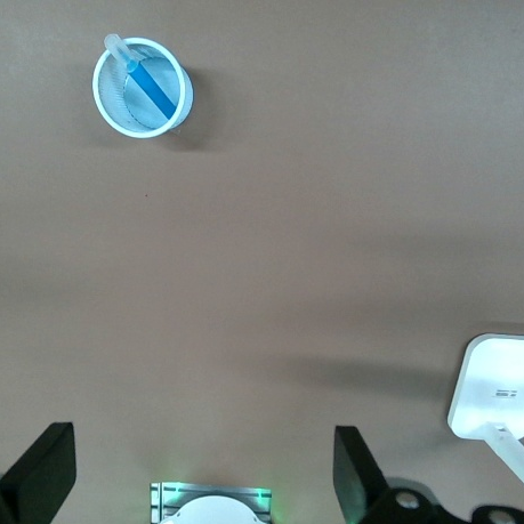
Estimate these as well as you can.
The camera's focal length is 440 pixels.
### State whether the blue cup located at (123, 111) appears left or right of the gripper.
Left

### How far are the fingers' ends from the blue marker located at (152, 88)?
0.394 m

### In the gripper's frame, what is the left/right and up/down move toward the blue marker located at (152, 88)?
Left by 0.075 m; up by 0.218 m

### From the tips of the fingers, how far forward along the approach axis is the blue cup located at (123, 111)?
0.355 m

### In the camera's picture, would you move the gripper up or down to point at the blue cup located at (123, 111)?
Up

